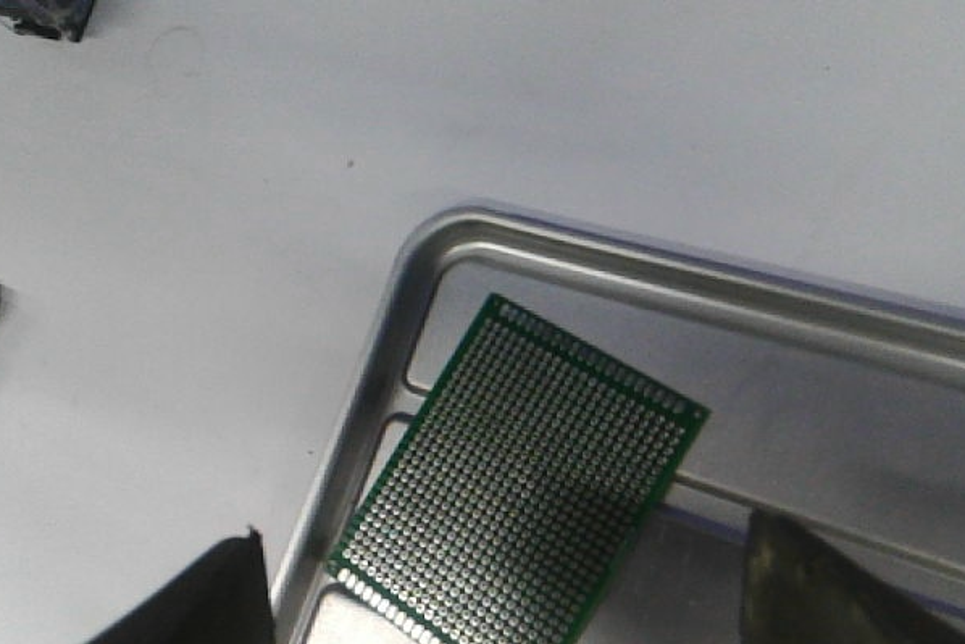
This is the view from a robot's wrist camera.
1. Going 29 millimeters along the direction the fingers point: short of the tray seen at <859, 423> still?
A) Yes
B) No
A)
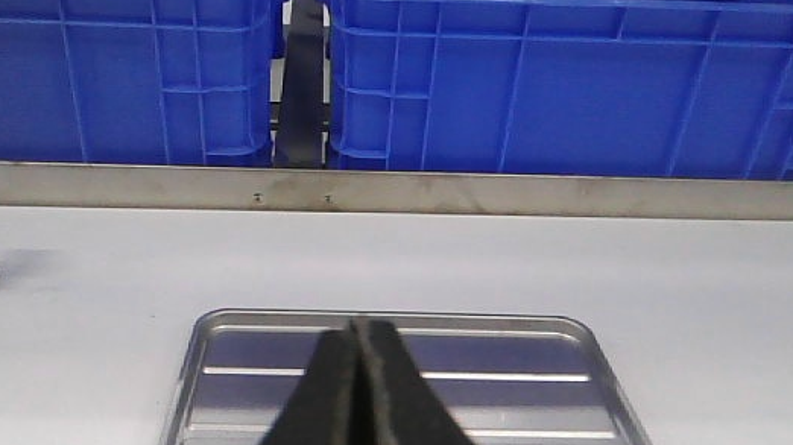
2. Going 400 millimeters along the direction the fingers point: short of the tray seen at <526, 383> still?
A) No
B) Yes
A)
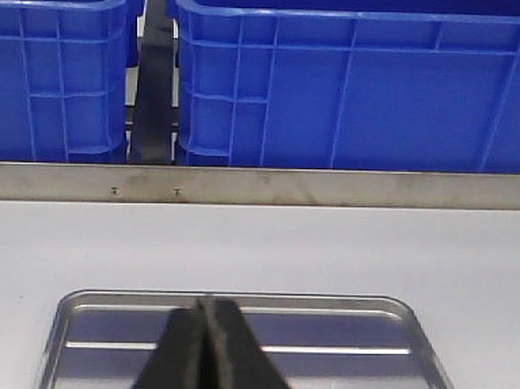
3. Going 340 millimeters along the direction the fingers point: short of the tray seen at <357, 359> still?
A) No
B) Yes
A)
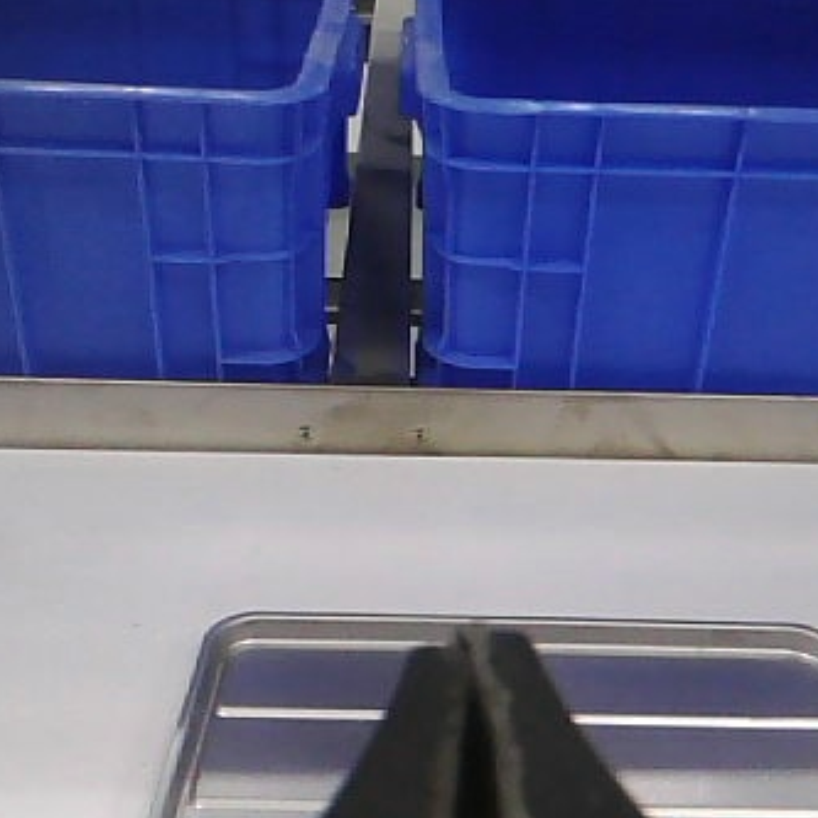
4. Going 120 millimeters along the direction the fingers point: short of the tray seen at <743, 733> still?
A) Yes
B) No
A)
